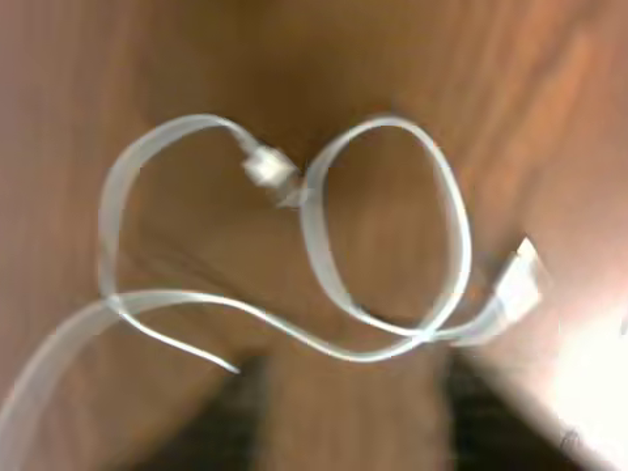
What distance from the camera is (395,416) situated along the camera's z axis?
194 millimetres

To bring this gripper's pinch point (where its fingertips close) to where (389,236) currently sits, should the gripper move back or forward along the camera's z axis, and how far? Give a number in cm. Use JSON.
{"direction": "forward", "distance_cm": 8.9}

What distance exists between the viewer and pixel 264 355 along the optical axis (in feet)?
0.707

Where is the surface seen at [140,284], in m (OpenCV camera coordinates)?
(-0.094, 0.027, 0.239)

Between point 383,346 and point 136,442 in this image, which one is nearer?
point 383,346

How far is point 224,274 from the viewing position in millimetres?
218

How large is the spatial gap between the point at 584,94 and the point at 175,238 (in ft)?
0.640

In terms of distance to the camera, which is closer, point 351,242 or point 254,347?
point 351,242

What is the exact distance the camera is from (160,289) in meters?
0.235

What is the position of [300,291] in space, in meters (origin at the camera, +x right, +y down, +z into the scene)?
(-0.006, 0.026, 0.203)

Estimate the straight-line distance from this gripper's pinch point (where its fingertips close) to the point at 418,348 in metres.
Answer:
0.100

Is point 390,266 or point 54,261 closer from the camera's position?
point 390,266

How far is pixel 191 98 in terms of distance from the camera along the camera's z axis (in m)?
0.211

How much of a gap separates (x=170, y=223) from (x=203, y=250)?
0.077 ft

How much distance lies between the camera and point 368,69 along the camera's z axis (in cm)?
17.7

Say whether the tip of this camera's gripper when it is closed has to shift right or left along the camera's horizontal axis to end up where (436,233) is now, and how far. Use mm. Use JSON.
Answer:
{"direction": "right", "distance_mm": 45}

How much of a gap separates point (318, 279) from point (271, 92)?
3.48 inches

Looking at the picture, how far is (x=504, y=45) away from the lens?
0.157 metres

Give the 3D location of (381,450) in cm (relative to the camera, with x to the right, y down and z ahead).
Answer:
(3.2, 10.2, 19.9)

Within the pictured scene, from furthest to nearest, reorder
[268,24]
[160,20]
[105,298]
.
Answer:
1. [105,298]
2. [160,20]
3. [268,24]

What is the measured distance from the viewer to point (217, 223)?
21.5 cm

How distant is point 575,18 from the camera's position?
0.481ft

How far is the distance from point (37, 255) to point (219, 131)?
0.482ft

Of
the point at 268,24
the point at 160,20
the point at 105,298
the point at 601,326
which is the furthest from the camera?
the point at 105,298

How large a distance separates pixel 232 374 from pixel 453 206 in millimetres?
141

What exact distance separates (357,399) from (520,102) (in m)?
0.148

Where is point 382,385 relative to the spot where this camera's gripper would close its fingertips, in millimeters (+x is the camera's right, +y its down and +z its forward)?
(25, 35, 99)
